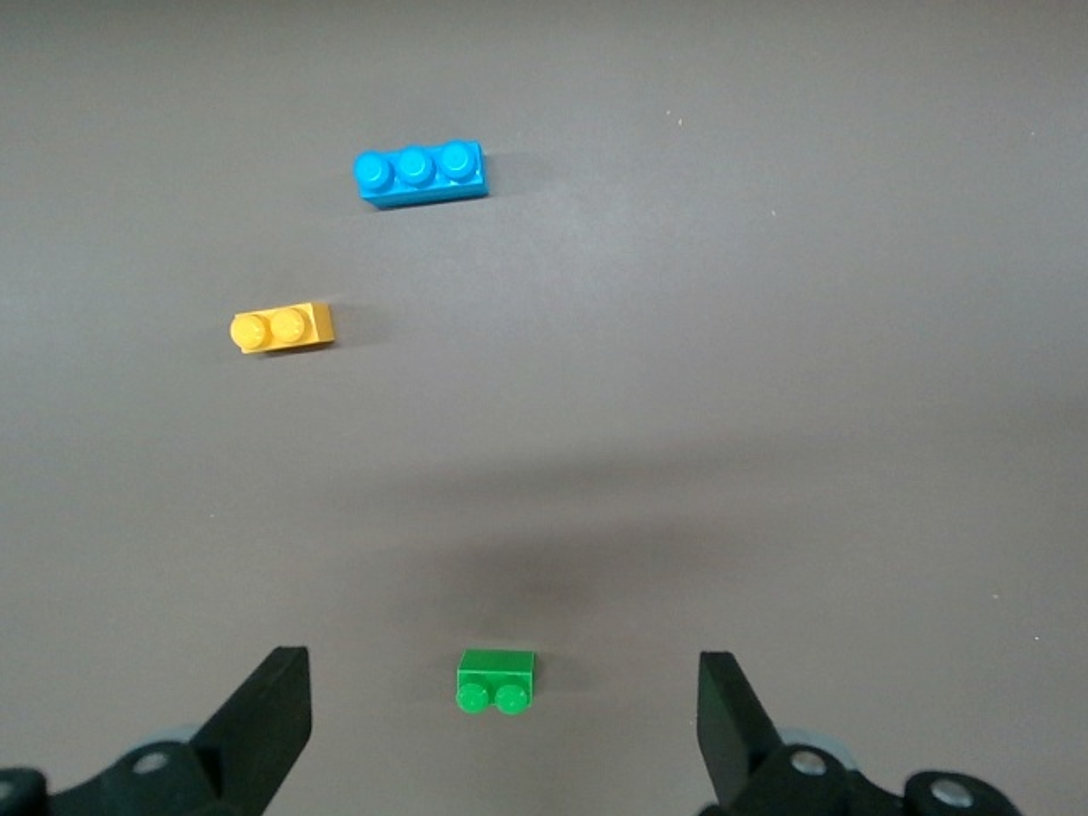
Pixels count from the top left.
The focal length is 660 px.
To slide the green two-stud brick located at (493, 679) away from the yellow block located at (303, 323), which way should I push it, right or left, from the camera's view? right
Would it be false to say the green two-stud brick located at (493, 679) is to the right of the yellow block located at (303, 323) from the camera's view? no
